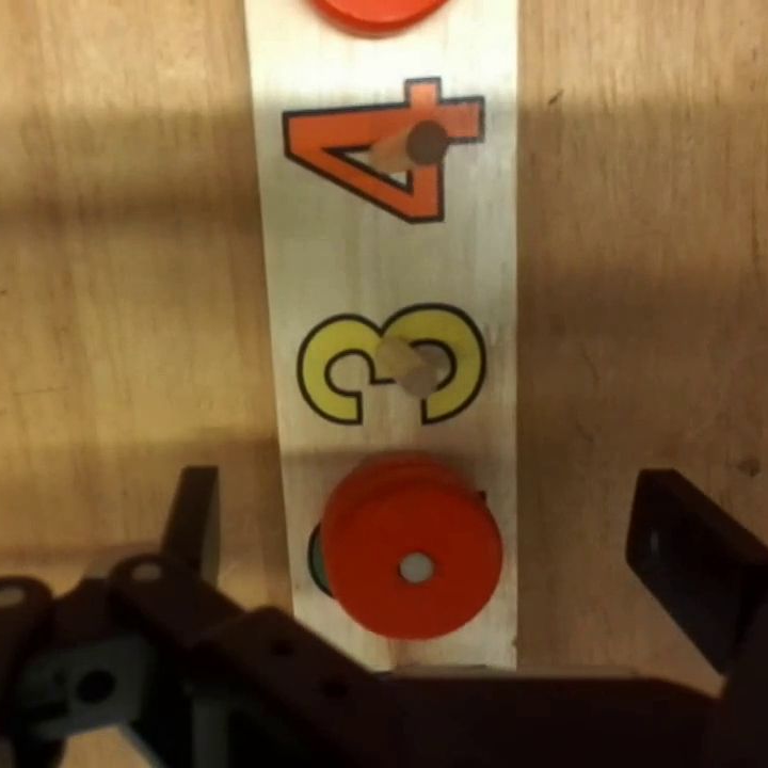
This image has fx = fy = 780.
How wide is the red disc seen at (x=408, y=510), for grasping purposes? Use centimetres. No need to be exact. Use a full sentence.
To grasp the red disc seen at (x=408, y=510), the gripper must open about 4 cm.
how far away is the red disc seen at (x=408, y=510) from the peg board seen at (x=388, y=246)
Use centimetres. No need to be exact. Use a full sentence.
The distance from the peg board seen at (x=388, y=246) to the red disc seen at (x=408, y=510) is 6 cm.
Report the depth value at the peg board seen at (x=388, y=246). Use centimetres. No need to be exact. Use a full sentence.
From where the picture was taken, the peg board seen at (x=388, y=246) is about 17 cm away.
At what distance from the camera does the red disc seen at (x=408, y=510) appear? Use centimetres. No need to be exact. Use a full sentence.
Measured from the camera, the red disc seen at (x=408, y=510) is 17 cm away.
